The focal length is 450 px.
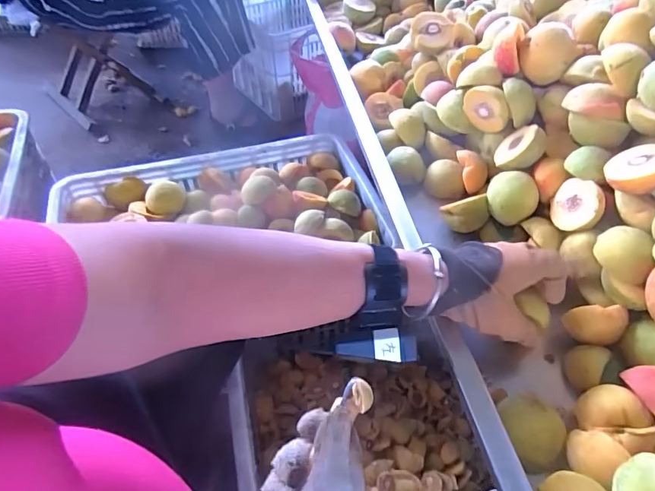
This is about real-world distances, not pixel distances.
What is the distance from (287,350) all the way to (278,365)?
0.030 metres

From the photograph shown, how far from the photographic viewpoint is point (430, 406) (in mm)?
747

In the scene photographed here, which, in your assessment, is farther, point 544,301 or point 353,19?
point 353,19

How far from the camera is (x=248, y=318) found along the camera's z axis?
33.5 cm

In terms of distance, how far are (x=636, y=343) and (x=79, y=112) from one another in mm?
1580

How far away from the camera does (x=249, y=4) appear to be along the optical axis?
1.564 m

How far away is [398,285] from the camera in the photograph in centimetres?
36.5

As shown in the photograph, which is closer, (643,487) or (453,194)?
(643,487)

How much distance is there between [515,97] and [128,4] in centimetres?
98.9

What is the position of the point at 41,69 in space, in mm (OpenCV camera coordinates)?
(-1137, -706, 1936)

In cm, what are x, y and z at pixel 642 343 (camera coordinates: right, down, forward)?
(29.9, 9.3, 40.6)

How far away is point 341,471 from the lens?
34.0cm

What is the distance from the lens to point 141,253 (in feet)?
1.011

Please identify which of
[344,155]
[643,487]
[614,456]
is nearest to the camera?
[643,487]

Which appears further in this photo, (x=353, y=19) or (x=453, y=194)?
(x=353, y=19)

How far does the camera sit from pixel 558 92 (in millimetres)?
518

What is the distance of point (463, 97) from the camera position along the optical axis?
0.563 meters

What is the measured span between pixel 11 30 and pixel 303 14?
1.222m

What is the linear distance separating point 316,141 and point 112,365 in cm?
67.0

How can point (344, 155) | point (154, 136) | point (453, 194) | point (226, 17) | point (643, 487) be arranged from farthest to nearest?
point (154, 136), point (226, 17), point (344, 155), point (453, 194), point (643, 487)

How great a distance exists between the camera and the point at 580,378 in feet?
1.341

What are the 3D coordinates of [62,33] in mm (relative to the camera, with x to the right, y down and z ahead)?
(-739, -595, 1350)

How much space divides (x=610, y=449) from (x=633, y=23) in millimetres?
452
